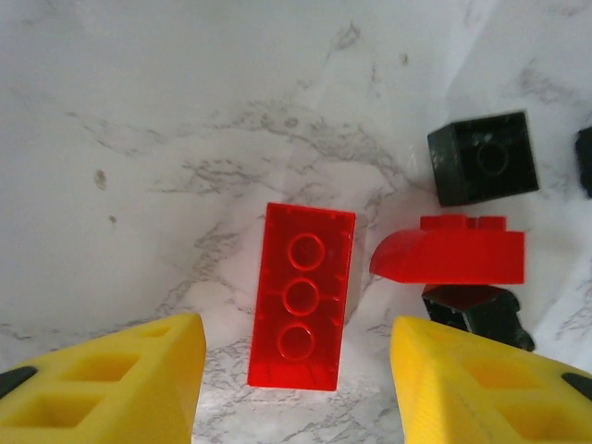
Looking at this image, which object is farther from the gripper's fingertips: the red three-stud lego at pixel (x=301, y=296) or the red curved lego at pixel (x=449, y=256)?
1. the red three-stud lego
2. the red curved lego
2
Should the gripper move to the right or to the left in order to pull away from the black square lego at pixel (x=483, y=157)?
1. right
2. left
2
Moving the red three-stud lego at pixel (x=301, y=296) horizontally to reach the dark lego at pixel (x=472, y=310): right or left?
1. right
2. left
1
So the gripper's too close to the black square lego at pixel (x=483, y=157) — which way should it move in the image, up or down?
1. down
2. up
1
Which direction in the image, down or up, should the dark lego at pixel (x=472, y=310) be moved toward the black square lego at pixel (x=483, y=157)?
1. down
2. up
2
Picture the gripper moving 50 mm forward the way it points: would its fingertips end up past the dark lego at pixel (x=472, y=310)?
1. Yes
2. No
1
